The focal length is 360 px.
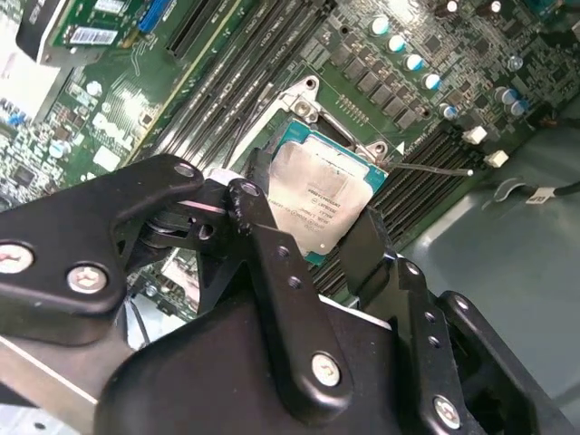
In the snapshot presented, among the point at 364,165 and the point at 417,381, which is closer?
the point at 417,381

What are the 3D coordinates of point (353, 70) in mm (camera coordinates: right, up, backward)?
(35, 78, -194)

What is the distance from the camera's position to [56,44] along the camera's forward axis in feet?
0.441

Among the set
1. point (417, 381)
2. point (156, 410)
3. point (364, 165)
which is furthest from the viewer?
point (364, 165)

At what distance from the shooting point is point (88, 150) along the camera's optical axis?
0.725ft

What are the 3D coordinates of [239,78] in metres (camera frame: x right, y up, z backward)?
(-0.027, 0.076, -0.200)

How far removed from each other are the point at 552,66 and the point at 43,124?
29.7 cm

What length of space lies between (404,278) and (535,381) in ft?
0.140

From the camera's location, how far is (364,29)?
0.191 m

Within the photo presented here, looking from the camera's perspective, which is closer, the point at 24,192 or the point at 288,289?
the point at 288,289

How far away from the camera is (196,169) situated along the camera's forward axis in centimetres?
11.0

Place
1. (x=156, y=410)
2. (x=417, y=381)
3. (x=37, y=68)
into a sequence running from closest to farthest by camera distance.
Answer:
(x=156, y=410) < (x=417, y=381) < (x=37, y=68)

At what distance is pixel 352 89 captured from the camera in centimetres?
20.4

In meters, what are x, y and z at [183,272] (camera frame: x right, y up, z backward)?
(-0.056, -0.031, -0.192)

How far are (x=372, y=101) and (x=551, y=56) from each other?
0.100 meters

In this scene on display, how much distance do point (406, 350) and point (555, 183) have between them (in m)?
0.153

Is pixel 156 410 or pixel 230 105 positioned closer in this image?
pixel 156 410

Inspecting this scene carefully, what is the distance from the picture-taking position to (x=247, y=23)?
0.188 m

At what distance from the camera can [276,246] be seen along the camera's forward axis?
9.0cm

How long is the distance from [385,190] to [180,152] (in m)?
0.129

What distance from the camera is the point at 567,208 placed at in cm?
16.9

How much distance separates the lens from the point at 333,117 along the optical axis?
210 mm

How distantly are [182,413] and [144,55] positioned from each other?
7.81 inches
